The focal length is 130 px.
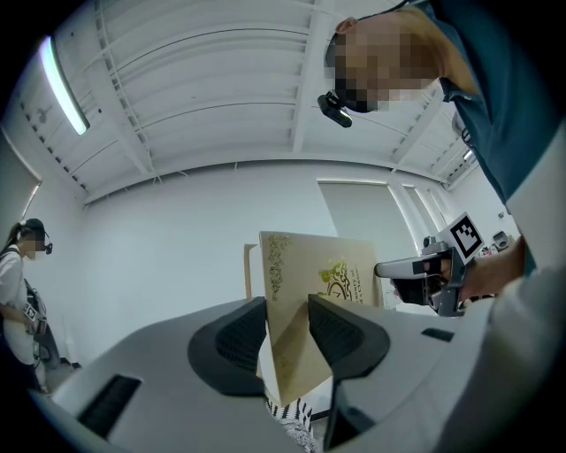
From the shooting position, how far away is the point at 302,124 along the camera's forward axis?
1.151 m

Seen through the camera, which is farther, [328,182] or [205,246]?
[328,182]

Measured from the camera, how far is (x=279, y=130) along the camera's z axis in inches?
52.04

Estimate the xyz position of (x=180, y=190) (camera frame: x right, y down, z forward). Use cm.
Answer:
(-124.2, -45.7, 129.3)

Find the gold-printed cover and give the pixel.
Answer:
[308,289]

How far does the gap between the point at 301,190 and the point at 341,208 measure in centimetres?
57.0

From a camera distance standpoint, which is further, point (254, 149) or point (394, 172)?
point (394, 172)

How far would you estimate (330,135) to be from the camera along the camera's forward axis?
144.3 centimetres

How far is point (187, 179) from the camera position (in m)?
1.372

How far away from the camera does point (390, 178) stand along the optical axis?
6.252 feet

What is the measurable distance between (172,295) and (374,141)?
2981 mm

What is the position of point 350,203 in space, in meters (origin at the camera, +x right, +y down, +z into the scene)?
(0.845, -0.349, 1.644)

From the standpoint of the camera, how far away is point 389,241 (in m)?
1.497

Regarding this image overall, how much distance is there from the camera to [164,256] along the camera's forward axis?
975mm

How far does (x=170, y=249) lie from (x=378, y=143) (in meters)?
2.942

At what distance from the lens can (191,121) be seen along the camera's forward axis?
99.0 cm

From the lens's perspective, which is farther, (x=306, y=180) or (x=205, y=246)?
(x=306, y=180)

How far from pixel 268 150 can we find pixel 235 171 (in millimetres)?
463

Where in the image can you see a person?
(22, 292)
